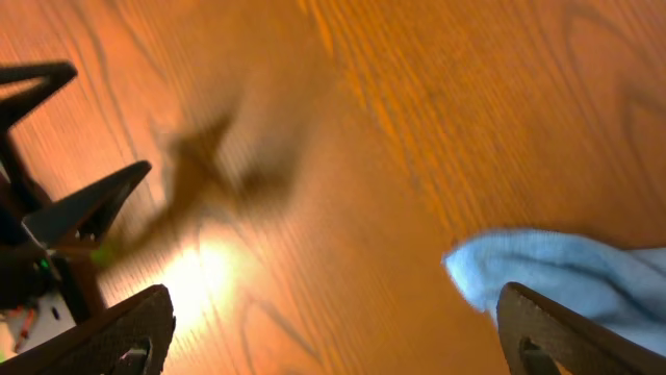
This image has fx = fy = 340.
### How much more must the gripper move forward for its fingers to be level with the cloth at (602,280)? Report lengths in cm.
20.3 centimeters

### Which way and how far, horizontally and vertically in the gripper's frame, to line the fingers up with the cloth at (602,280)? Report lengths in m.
right: 0.278 meters and down: 0.160 meters

